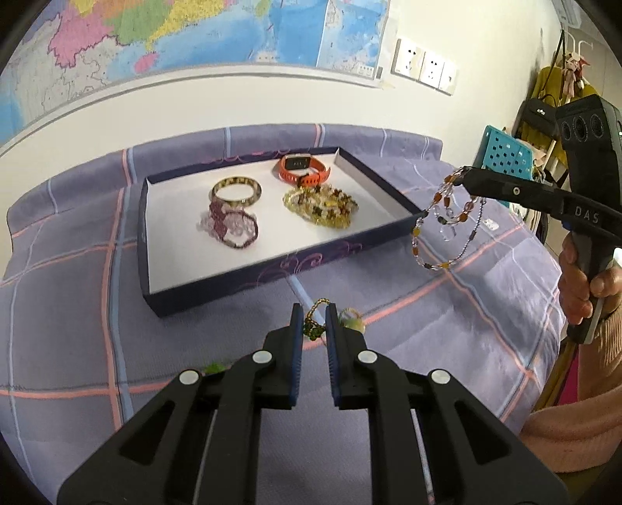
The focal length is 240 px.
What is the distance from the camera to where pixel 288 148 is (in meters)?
0.397

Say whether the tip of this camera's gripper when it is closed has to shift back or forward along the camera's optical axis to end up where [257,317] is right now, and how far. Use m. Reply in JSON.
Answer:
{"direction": "forward", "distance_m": 0.047}

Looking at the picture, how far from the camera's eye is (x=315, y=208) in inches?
10.38

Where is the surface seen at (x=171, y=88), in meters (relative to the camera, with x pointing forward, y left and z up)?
(0.249, 0.211, 0.243)

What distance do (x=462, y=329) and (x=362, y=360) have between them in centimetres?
17.7

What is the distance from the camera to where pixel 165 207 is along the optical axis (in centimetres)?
24.2

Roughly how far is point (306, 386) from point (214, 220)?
0.175m

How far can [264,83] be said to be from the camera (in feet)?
1.035

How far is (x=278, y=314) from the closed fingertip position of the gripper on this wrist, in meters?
0.060

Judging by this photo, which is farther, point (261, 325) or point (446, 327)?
point (446, 327)

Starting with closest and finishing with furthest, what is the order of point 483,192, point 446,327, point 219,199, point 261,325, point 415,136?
point 483,192
point 261,325
point 446,327
point 219,199
point 415,136

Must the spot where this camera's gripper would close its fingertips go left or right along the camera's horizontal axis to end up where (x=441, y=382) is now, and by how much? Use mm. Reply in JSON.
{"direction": "right", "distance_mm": 43}

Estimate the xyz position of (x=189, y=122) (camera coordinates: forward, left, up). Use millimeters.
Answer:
(303, 195, 204)

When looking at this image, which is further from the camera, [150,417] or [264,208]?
[264,208]

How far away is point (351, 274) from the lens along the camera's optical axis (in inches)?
8.78

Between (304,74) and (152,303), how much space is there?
0.401m

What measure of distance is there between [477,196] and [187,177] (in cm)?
31.5

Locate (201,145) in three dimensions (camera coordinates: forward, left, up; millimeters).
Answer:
(321, 175, 167)

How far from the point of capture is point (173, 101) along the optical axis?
0.265 metres

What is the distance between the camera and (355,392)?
6.7 cm

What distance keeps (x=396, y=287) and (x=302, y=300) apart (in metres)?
0.094

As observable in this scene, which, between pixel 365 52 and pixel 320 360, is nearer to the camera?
pixel 320 360

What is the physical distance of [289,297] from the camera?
0.195 m

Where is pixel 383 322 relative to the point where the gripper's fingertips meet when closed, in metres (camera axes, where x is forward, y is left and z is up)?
(0.060, -0.060, -0.026)

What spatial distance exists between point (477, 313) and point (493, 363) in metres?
0.060

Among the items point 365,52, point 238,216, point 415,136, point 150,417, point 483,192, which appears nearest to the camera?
point 150,417

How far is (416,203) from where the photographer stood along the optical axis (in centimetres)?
33.7
